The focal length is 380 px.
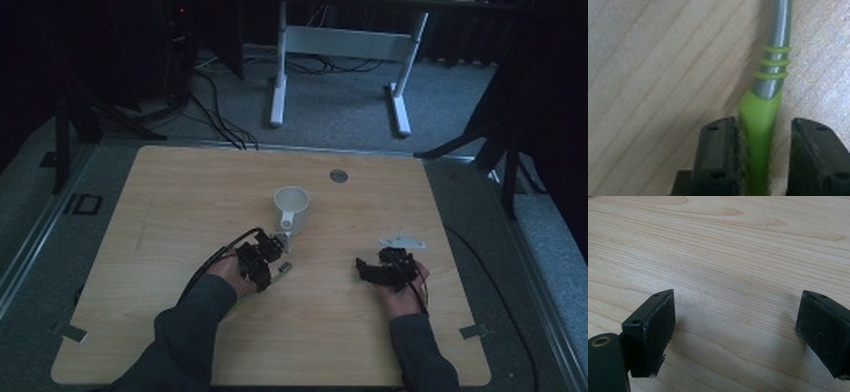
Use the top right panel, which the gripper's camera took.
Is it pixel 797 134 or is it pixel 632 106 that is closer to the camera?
pixel 797 134

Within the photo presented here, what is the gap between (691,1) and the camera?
110mm

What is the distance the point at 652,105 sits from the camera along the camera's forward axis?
0.371 ft

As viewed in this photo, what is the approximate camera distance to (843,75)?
0.112 meters

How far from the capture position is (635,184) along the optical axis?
11.6cm

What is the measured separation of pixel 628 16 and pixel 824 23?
56 millimetres

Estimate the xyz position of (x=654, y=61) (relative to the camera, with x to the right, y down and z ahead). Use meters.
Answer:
(-0.019, -0.010, 0.112)

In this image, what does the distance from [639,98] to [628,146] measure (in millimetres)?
15

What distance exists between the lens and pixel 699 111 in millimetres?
113

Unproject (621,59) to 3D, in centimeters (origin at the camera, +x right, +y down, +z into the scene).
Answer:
(-2.8, -1.1, 11.1)

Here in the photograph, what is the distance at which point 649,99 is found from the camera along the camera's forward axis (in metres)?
0.113

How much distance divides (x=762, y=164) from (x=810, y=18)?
0.045 meters

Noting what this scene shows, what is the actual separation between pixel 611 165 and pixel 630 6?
0.156ft

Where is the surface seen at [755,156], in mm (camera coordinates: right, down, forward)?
(9, 15, 93)

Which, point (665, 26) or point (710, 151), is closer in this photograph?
point (710, 151)

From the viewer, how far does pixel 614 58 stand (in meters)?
0.111

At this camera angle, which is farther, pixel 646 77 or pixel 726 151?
pixel 646 77

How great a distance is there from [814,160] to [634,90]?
0.059 metres

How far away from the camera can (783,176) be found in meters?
0.108

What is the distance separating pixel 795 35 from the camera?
11.1 cm

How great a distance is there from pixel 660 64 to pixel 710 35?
0.055ft
